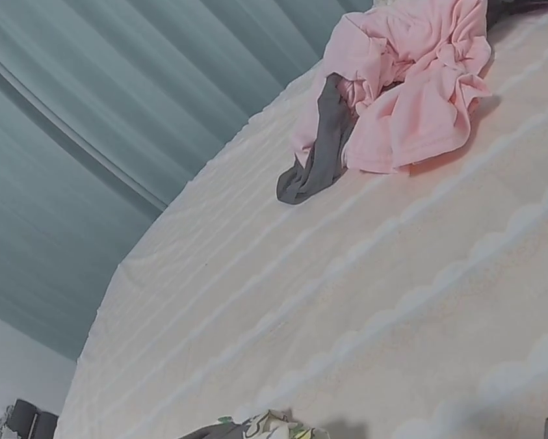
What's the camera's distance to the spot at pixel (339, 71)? Close to 37.9 centimetres.
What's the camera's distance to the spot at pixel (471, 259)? Close to 17.9 centimetres.
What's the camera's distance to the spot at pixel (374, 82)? Close to 35.7 centimetres.
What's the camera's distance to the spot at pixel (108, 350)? Close to 80.9 centimetres.
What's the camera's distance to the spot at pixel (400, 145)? Close to 27.3 centimetres.
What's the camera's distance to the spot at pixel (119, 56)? Close to 140.5 centimetres.
